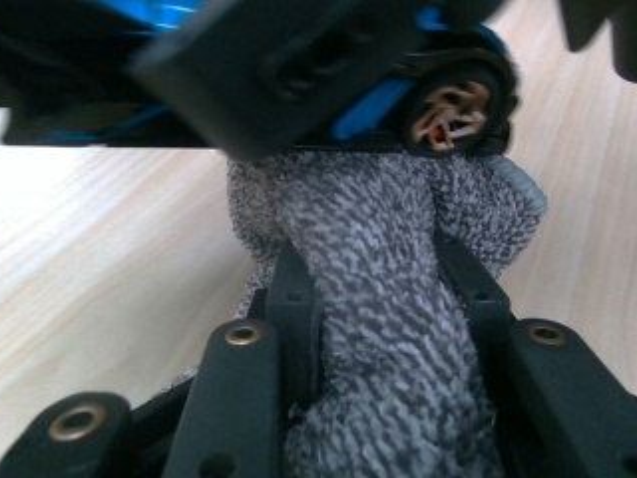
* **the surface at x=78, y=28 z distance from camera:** 6.1 cm
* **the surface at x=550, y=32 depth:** 30.9 cm
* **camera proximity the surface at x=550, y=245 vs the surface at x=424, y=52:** the surface at x=424, y=52
